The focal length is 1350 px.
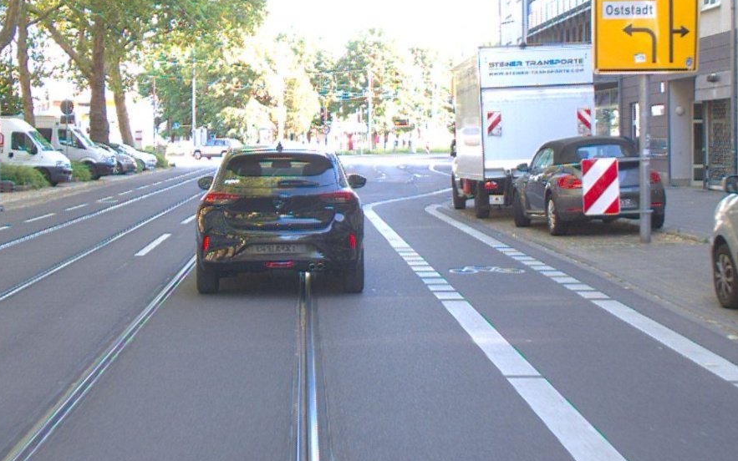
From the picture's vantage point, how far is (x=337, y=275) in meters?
13.4

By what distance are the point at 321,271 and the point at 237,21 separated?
65474mm

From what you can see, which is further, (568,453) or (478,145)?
(478,145)

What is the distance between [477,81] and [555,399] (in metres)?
18.2

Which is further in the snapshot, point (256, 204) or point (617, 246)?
point (617, 246)

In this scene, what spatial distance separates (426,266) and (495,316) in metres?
4.54

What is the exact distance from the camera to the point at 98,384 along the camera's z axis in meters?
8.90

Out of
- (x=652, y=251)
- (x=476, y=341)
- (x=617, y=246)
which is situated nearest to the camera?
(x=476, y=341)

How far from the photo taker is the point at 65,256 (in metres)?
18.2

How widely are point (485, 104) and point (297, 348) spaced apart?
51.3 feet

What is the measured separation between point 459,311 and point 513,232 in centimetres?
1054

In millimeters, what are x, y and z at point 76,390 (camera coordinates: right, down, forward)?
(-1820, 947, 8439)

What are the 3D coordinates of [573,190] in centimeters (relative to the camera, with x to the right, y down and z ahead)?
(317, -59, 2097)

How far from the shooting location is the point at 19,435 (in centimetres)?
720

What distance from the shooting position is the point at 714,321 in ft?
37.9

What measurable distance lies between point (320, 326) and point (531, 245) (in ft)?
28.8

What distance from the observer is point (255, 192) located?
12868mm

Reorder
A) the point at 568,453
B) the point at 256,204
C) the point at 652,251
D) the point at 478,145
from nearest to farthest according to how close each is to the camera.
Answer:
the point at 568,453 → the point at 256,204 → the point at 652,251 → the point at 478,145

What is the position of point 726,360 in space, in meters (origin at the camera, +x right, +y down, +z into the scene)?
(2.50, 0.86, 9.60)

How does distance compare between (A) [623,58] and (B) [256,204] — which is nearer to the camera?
(B) [256,204]

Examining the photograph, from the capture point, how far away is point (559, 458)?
6646 mm

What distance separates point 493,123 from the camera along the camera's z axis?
2525 centimetres

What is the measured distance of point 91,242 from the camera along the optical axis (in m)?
20.6
